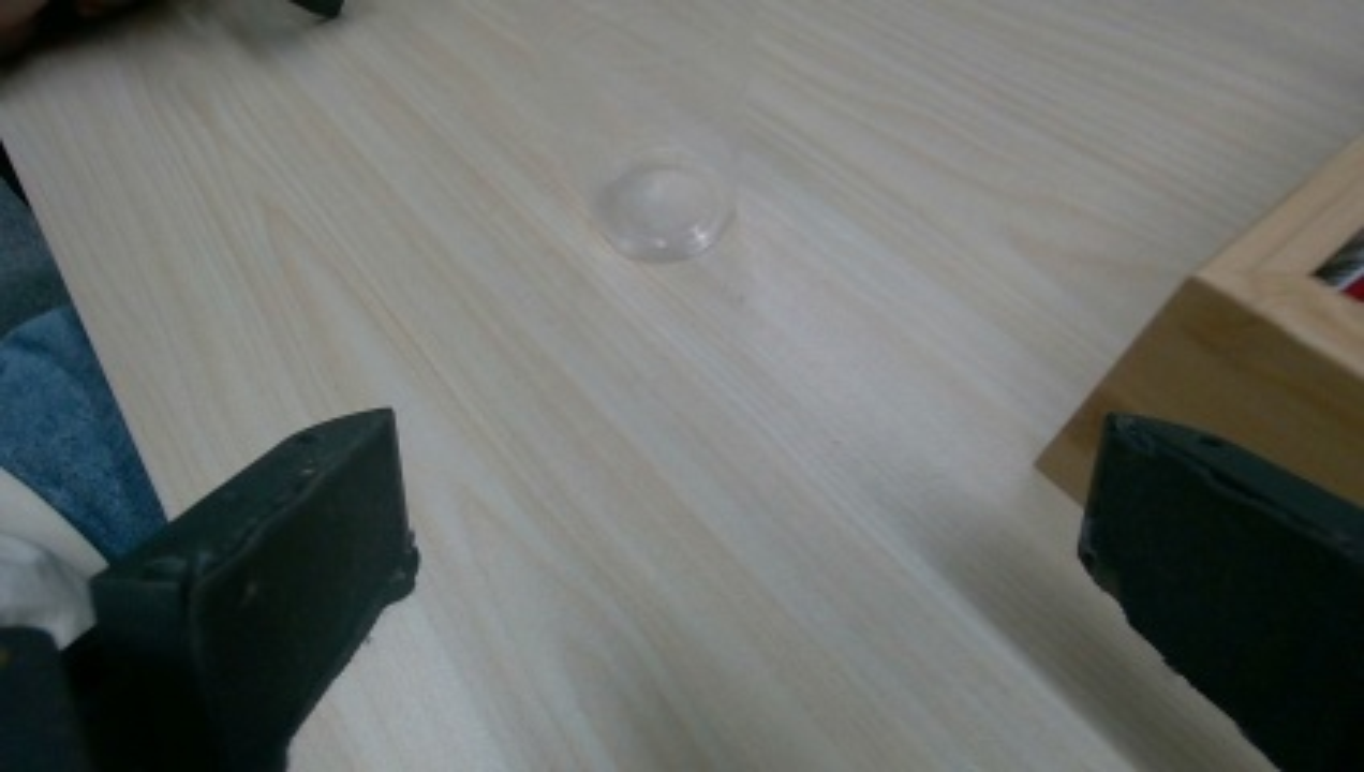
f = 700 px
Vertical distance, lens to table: 168 mm
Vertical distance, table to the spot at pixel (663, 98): 62 mm
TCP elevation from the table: 69 mm
